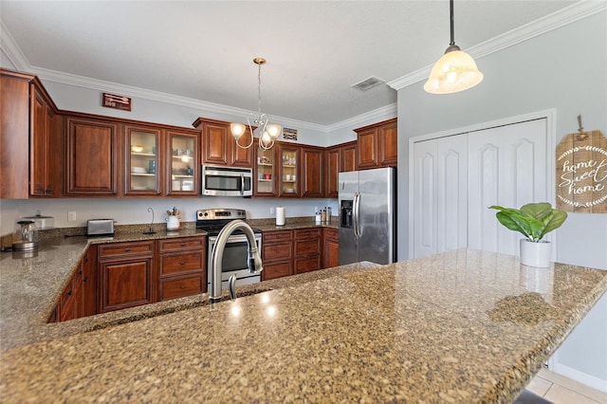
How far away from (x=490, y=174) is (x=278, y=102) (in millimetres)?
2823

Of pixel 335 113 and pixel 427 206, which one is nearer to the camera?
pixel 427 206

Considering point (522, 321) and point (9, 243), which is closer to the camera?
point (522, 321)

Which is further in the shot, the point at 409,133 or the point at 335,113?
the point at 335,113

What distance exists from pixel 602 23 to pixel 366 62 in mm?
1726

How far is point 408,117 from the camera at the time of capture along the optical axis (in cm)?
321

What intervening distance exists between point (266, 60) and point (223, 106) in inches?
63.1

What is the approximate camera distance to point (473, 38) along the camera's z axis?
2426mm

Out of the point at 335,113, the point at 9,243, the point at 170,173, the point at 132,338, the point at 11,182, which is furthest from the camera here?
the point at 335,113

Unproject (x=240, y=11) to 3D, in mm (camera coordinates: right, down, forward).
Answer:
(-477, -1438, 2072)

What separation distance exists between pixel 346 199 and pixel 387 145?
0.93 m

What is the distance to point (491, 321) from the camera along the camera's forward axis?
2.34 feet

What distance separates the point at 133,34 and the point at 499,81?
10.6ft

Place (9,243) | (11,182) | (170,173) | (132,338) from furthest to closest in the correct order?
1. (170,173)
2. (9,243)
3. (11,182)
4. (132,338)

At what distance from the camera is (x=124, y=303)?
117 inches

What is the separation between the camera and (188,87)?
346 centimetres

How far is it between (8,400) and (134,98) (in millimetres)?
3944

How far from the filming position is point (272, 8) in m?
2.03

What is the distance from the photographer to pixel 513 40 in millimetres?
2352

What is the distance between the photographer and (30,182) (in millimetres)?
2111

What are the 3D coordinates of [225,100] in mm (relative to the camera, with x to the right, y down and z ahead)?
(-1110, -1446, 3887)

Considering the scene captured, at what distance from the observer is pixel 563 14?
6.79 ft

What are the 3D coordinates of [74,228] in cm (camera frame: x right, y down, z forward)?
(-267, 30, 320)
